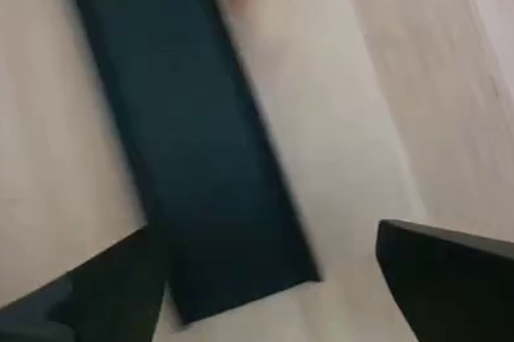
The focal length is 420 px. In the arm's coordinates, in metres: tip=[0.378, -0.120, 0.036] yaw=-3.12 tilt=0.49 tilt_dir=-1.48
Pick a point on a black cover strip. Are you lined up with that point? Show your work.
Black cover strip: pixel (214, 199)
Going straight down, the gripper lands at: (266, 231)
Gap right in the image ≈ -0.019 m
Gap up in the image ≈ 0.011 m
Image right, in the arm's axes = (cos(yaw), sin(yaw)) = (cos(-3.12), sin(-3.12)) = (-1.000, -0.022)
Image up, in the arm's axes = (-sin(yaw), cos(yaw)) = (0.022, -1.000)
Move = gap right · image right + gap up · image up = -0.019 · (-1.000, -0.022) + 0.011 · (0.022, -1.000) = (0.019, -0.011) m
Target = tip + move = (0.378, -0.120) + (0.019, -0.011) = (0.397, -0.131) m
Distance to move = √(0.019² + (-0.011)²) = 0.022 m
Lined up (within 0.02 m)? 0.022 ≥ 0.02, so no
